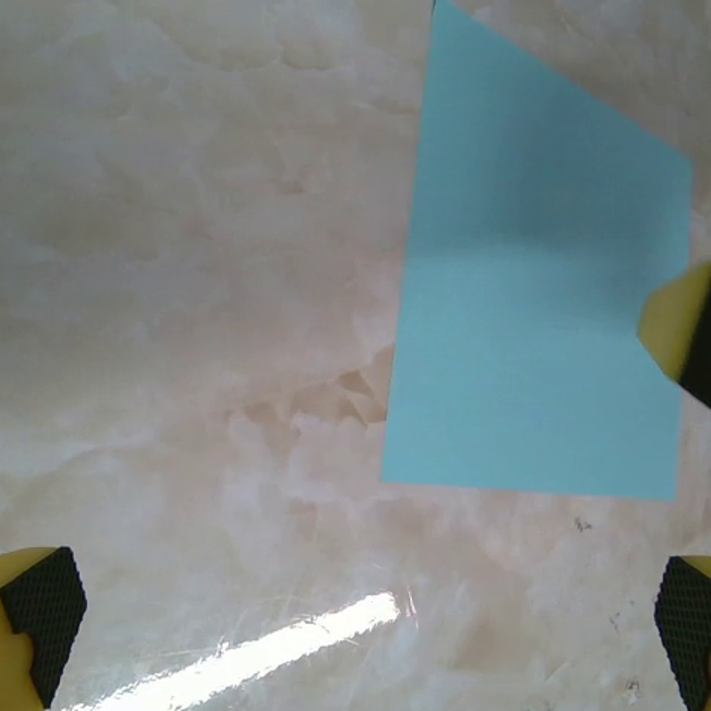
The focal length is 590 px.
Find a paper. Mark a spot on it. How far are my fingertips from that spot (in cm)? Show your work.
Where the fingertips would meet: at (369, 581), depth ≈ 9.4 cm
Paper: at (549, 214), depth ≈ 27.4 cm
Ahead = object depth − fingertip depth = 27.4 − 9.4 = 18.0 cm
Right of the fingertips ≈ 8.5 cm
Down from the fingertips ≈ -10.5 cm
Distance = √(ahead² + right² + down²) = √(18.0² + 8.5² + (-10.5)²) = 22.5 cm
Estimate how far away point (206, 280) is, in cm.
18.4
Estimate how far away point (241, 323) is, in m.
0.19
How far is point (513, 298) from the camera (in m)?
0.26
